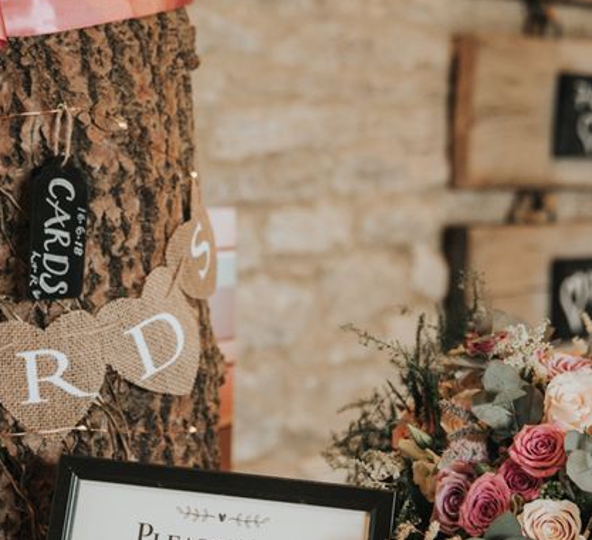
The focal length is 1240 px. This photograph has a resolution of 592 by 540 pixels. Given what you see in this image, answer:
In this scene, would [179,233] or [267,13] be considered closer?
[179,233]

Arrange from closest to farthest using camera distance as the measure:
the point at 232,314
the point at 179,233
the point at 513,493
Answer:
the point at 513,493, the point at 179,233, the point at 232,314

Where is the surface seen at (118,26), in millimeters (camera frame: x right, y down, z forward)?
(-163, -223, 1132)

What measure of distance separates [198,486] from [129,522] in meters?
0.07

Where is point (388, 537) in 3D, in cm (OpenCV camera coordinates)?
(7, 21, 98)

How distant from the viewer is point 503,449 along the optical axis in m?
1.02

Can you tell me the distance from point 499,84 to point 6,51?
1.94m

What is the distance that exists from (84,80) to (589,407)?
523mm

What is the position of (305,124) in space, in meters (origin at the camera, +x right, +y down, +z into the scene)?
(0.02, -0.30, 2.55)

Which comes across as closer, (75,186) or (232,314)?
(75,186)

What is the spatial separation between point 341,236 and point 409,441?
1577 mm

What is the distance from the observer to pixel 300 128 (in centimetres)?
254

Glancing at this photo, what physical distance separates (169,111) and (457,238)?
67.8 inches

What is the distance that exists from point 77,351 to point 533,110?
204 cm

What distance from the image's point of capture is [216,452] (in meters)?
1.29

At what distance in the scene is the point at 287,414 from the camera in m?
2.56

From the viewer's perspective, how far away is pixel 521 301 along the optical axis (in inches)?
116

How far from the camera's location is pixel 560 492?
970mm

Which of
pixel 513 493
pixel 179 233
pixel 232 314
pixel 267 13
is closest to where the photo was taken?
pixel 513 493

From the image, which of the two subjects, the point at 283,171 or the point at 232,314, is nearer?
the point at 232,314

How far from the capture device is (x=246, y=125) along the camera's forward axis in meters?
2.44

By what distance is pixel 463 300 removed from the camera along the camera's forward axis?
1327mm

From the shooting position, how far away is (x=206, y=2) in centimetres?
234
